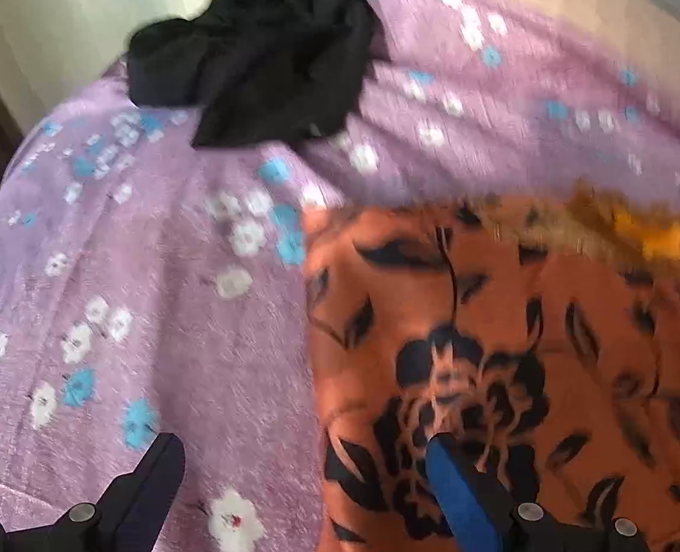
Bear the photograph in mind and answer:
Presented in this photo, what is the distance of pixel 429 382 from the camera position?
5.48 inches

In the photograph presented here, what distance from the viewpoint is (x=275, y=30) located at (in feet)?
0.986

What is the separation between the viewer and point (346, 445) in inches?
4.71

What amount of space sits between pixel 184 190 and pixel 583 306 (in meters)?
0.274

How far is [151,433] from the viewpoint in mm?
151

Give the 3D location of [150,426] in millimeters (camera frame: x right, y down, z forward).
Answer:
(-94, 73, 153)

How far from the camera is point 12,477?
128 mm

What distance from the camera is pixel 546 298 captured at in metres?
0.158

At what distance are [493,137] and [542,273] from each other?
0.172 m

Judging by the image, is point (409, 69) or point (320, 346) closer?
point (320, 346)

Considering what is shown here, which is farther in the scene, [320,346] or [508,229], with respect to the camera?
[508,229]

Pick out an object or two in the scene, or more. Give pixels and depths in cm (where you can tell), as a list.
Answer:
- crumpled black garment (267,47): 29.9 cm
- orange tag (647,232)
- purple flowered sheet (136,299): 20.3 cm

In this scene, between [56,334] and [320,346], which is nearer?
[320,346]

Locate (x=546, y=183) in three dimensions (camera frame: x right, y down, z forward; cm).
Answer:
(16.4, -7.9, 25.5)

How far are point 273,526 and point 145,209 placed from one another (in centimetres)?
23.8

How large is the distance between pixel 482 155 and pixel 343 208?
6.09 inches

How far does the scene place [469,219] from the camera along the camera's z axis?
0.670 ft

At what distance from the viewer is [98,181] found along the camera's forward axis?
28.6 cm
